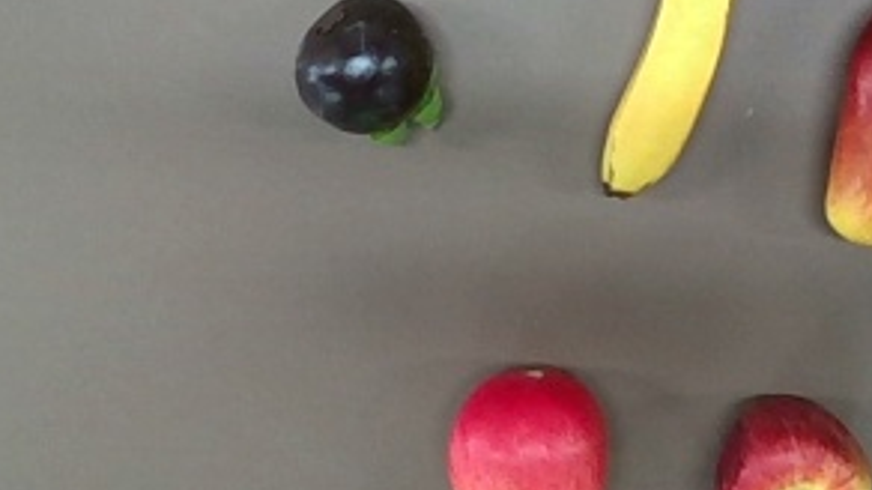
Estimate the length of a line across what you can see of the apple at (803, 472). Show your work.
Physical size ~ 6.7 cm
Opposite edges: (718, 472), (870, 472)
Apparent size = 870 - 718 = 152 px
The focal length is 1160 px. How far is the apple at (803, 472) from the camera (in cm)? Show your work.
Depth = focal length * physical size / apparent size = 1160 * 6.7 / 152 = 51.1 cm
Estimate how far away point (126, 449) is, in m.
0.600
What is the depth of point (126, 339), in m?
0.589
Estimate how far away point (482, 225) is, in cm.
56.1
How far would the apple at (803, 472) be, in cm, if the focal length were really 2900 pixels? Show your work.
Depth = focal length * physical size / apparent size = 2900 * 6.7 / 152 = 127.8 cm
